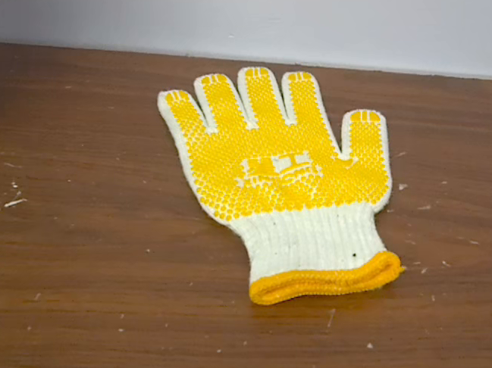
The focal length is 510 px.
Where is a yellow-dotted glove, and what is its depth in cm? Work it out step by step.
Position in the image: (298, 192)
Opposite edges: (196, 194), (388, 167)
Apparent size = √((388 - 196)² + (194 - 167)²) = 194 px
Real size ≈ 12.1 cm
Distance = focal length × real size / apparent size = 510 × 12.1 / 194 = 31.8 cm
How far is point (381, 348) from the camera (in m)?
0.233
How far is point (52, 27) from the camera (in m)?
0.465
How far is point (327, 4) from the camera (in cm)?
44.8
